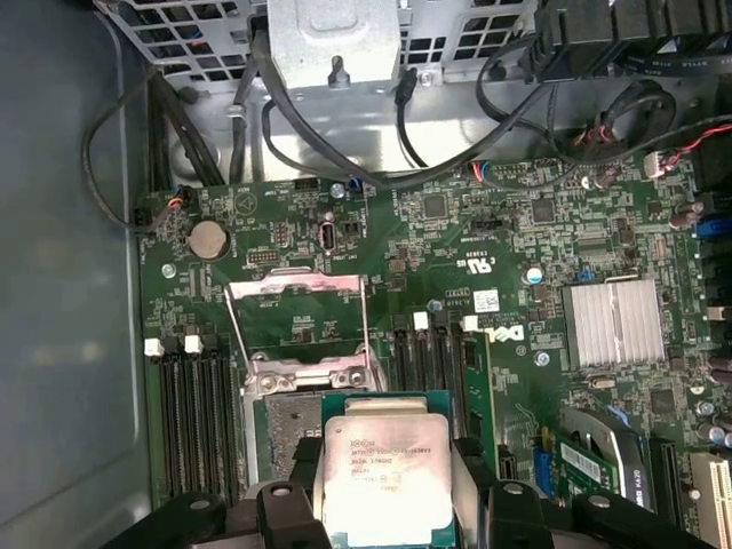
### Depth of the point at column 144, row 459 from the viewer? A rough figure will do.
24 cm.

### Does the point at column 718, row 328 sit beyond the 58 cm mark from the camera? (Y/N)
N.

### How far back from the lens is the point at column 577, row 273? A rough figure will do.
24 cm.

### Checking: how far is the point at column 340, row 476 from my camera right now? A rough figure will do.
15 cm.

